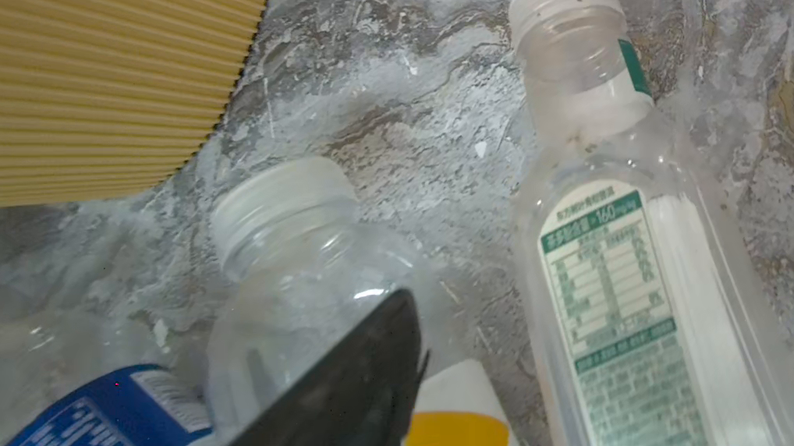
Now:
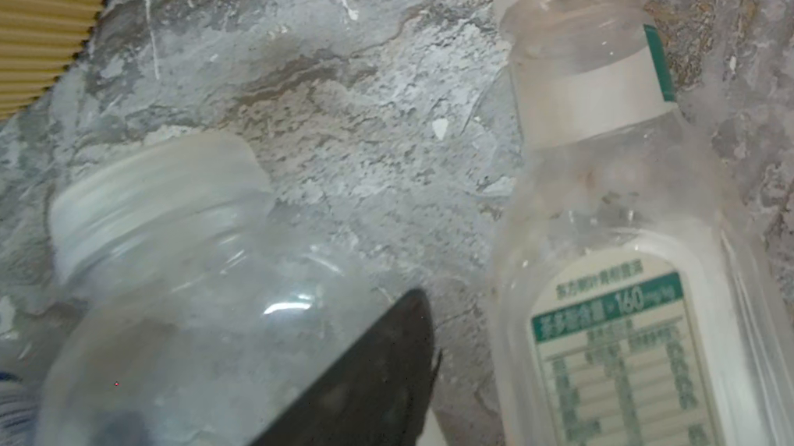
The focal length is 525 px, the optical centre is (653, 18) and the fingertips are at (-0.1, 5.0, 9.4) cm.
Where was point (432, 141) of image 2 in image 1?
[475, 160]
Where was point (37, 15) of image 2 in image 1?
[185, 93]
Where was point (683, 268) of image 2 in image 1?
[642, 189]
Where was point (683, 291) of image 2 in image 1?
[641, 202]
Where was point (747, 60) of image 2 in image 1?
[711, 67]
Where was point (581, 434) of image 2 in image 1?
[576, 310]
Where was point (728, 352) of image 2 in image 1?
[677, 243]
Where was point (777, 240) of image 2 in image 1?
[748, 207]
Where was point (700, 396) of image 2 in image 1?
[655, 271]
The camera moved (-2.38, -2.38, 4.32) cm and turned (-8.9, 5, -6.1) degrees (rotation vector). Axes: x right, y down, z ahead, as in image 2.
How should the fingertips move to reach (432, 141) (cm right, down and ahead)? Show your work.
In image 1: (475, 160)
Lens distortion: small
With the camera's turn undone = (475, 160) rotated by (8.9, -5, 6.1) degrees = (418, 57)
Disparity in y = 57 − 141 = -84 px
Pixels from centre = 57 − 18 = 39 px
Depth = (focal length × move down − pixels from centre × move ahead) / disparity = (525 × (-2.38) − 39 × 4.32) / (-84) = (-1249.5 − 168.48) / (-84) = -1417.98 / (-84) = 16.9 cm
Right of the camera ≈ -7.1 cm
Down from the camera ≈ 3.7 cm
Offset = (right, down, depth) − fingertips = (-7.1, 3.7, 16.9) − (-0.1, 5.0, 9.4) = (-7.0, -1.3, 7.5) cm
Between the fingers? no
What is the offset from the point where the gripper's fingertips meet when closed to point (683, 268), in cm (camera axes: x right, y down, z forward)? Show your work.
In image 1: (642, 189)
Lens distortion: small
With the camera's turn undone = (642, 189) rotated by (8.9, -5, 6.1) degrees = (584, 99)
Disparity in y = 99 − 268 = -169 px
Pixels from centre = 99 − 18 = 81 px
Depth = (focal length × move down − pixels from centre × move ahead) / disparity = (525 × (-2.38) − 81 × 4.32) / (-169) = (-1249.5 − 349.92) / (-169) = -1599.42 / (-169) = 9.5 cm
Right of the camera ≈ 0.6 cm
Down from the camera ≈ 4.2 cm
Offset = (right, down, depth) − fingertips = (0.6, 4.2, 9.5) − (-0.1, 5.0, 9.4) = (0.7, -0.8, 0.1) cm
Between the fingers? yes
